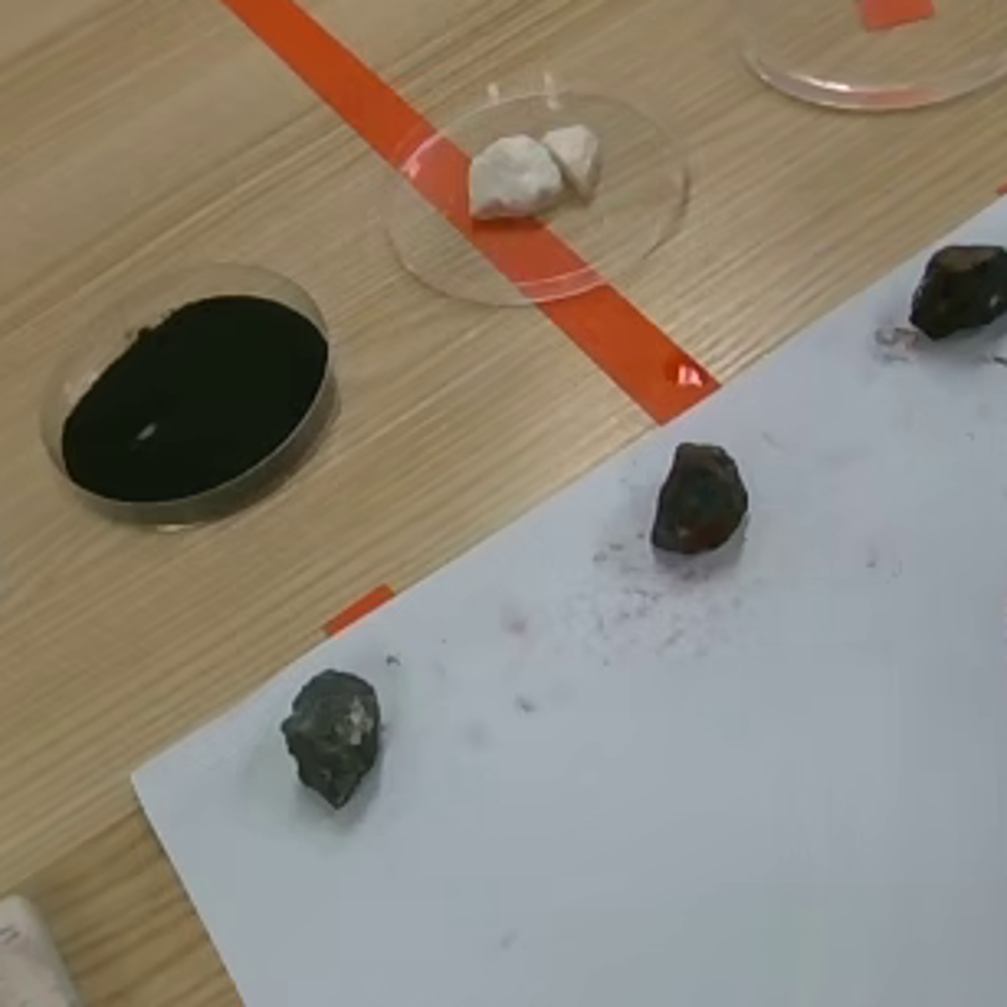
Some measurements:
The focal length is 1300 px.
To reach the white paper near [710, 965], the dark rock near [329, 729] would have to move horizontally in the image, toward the right.
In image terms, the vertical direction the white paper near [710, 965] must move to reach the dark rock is up.
